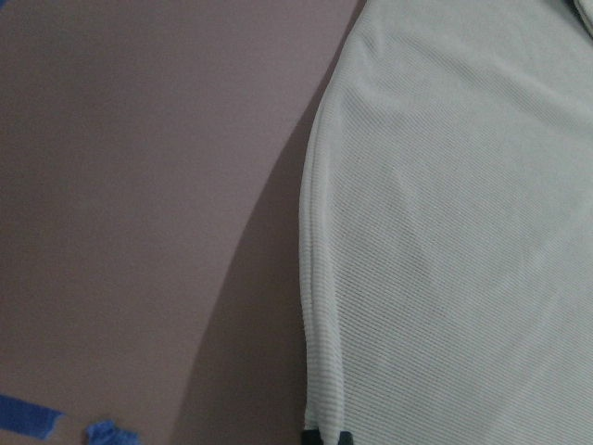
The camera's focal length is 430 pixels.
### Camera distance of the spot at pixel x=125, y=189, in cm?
17.6 centimetres

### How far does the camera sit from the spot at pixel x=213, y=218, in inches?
7.5 inches

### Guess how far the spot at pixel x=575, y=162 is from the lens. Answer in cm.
31.1 centimetres

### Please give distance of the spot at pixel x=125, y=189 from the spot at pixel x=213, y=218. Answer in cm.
3.8 centimetres

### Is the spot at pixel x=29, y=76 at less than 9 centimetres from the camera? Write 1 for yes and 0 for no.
0

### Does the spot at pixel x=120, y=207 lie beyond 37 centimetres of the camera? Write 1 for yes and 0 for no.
0

